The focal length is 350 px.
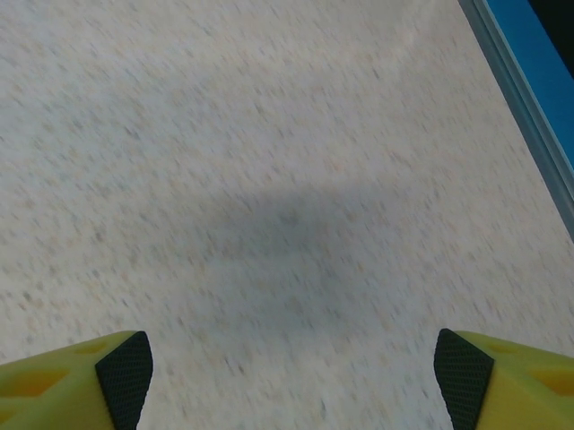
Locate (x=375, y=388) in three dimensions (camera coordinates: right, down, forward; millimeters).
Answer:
(47, 92, 190)

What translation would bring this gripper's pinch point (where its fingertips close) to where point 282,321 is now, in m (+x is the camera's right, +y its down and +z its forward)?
(-0.004, 0.022, 0.102)

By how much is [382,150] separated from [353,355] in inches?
5.61

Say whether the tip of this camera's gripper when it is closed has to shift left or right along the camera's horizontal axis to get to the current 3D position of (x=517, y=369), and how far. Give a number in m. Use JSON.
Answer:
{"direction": "right", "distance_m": 0.043}

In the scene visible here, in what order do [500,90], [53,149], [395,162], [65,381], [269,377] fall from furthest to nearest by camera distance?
[500,90], [395,162], [53,149], [269,377], [65,381]

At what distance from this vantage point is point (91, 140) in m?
0.22

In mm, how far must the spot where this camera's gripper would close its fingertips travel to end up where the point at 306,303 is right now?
109

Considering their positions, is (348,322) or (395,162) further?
(395,162)

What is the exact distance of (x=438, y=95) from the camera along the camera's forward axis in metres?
0.28

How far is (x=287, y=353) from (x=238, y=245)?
6.6cm

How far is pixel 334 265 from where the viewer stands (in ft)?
0.70

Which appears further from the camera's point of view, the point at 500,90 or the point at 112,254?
the point at 500,90

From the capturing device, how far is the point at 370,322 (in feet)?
0.67

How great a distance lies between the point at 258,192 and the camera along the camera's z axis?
0.733ft

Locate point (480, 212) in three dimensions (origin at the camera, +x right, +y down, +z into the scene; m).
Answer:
(0.136, -0.004, 0.248)

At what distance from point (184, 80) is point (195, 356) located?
0.18 meters

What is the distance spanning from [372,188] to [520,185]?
0.12 meters

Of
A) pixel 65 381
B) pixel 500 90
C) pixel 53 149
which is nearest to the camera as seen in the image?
pixel 65 381

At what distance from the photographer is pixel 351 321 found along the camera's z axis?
0.661 ft

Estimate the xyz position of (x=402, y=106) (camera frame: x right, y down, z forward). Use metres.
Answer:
(0.089, -0.088, 0.273)

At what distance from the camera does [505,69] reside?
317 millimetres

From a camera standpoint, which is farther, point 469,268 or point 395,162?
point 395,162

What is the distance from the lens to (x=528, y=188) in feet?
0.87

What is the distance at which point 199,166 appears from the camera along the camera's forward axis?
223 millimetres

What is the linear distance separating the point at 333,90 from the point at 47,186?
7.96 inches

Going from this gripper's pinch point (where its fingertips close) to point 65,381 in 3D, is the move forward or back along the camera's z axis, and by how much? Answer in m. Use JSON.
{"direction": "back", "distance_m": 0.029}

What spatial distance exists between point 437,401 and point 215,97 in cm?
23.6
